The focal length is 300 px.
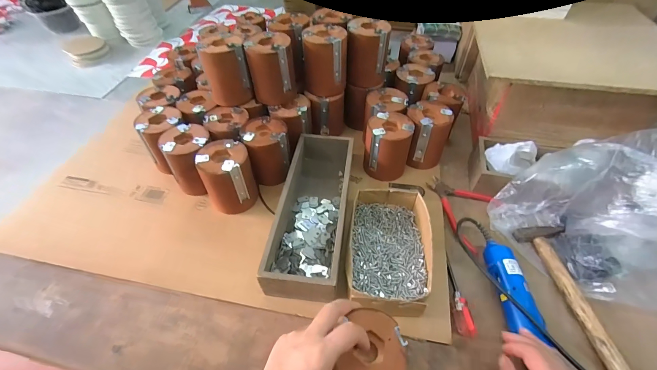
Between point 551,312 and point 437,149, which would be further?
point 437,149

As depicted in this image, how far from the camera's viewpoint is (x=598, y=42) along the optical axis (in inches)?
19.77

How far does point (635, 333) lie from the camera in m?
0.401

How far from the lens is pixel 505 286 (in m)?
0.402

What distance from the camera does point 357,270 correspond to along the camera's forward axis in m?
0.406

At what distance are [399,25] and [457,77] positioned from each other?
28.7 centimetres

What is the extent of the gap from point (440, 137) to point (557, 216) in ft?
0.744

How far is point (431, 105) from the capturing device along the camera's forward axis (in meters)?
0.546

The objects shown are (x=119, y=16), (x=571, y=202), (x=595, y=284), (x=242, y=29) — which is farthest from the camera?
(x=119, y=16)

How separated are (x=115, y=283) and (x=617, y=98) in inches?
31.49

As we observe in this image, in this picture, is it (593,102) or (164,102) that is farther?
(164,102)

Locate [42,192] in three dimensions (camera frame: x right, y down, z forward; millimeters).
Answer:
(-516, 13, 541)

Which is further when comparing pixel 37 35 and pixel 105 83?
pixel 37 35

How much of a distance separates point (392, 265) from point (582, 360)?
25.3 centimetres

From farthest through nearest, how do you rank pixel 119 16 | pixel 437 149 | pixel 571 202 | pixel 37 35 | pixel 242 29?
pixel 37 35, pixel 119 16, pixel 242 29, pixel 437 149, pixel 571 202

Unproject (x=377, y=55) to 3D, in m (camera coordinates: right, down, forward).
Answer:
(0.089, -0.236, 0.545)

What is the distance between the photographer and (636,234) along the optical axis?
39.1 centimetres

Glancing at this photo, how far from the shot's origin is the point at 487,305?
41.4 cm

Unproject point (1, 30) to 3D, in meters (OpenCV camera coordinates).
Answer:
(-1.101, -0.522, 1.012)

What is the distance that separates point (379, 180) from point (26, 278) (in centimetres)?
57.4

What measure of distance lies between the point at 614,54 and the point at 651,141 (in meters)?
0.182

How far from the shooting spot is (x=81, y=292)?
0.437 metres

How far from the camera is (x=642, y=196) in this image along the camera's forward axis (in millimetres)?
382
